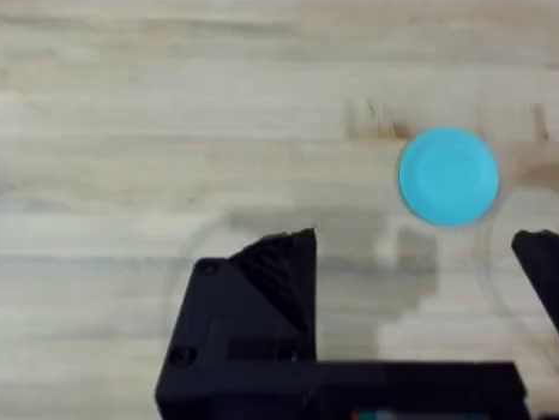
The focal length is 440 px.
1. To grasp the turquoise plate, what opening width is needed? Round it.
I'd estimate 12 cm.
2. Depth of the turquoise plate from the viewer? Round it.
The camera is 50 cm from the turquoise plate.
